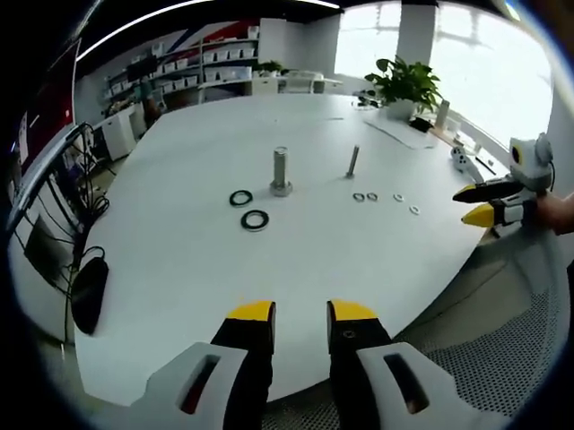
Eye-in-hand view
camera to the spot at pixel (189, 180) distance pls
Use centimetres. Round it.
It's roughly 30 cm from the lens.

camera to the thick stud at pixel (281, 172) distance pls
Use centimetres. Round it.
It's roughly 25 cm from the lens.

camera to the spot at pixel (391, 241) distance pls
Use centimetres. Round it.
It's roughly 23 cm from the lens.

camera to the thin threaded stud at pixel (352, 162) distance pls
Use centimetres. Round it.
It's roughly 30 cm from the lens.

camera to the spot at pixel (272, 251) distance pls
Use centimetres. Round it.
It's roughly 21 cm from the lens.

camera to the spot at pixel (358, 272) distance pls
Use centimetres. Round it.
It's roughly 19 cm from the lens.

